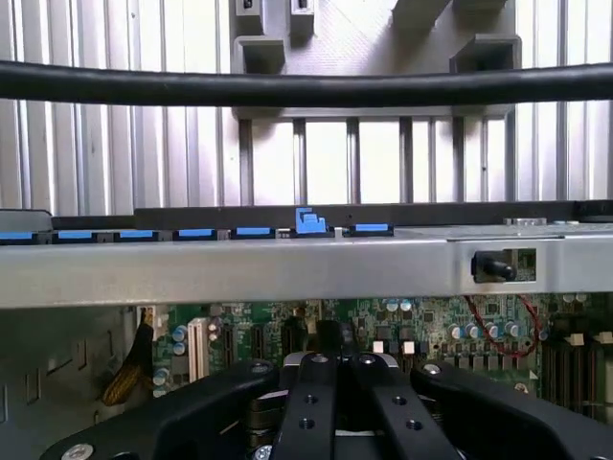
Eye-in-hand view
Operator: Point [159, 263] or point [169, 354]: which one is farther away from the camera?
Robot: point [169, 354]
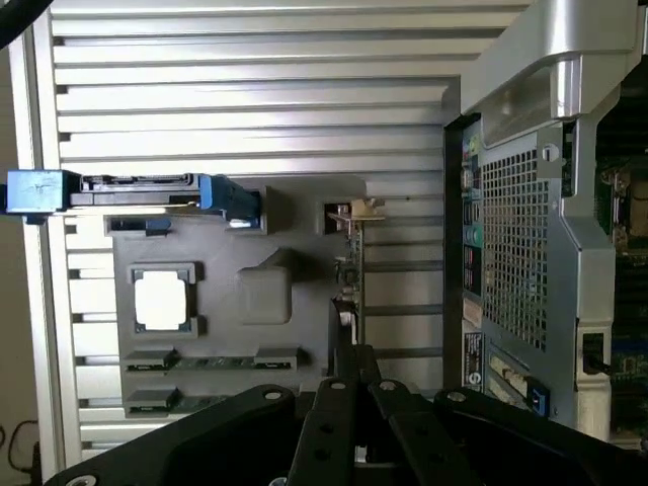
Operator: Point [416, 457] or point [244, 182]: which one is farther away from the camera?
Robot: point [244, 182]
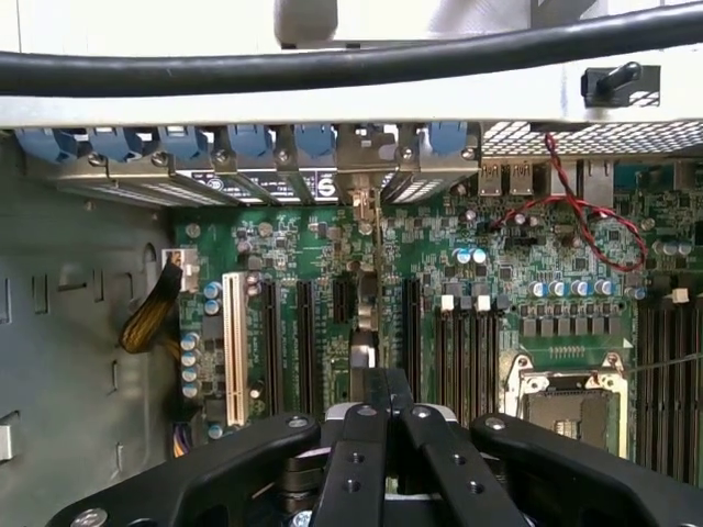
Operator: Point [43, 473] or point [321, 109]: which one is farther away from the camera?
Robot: point [43, 473]
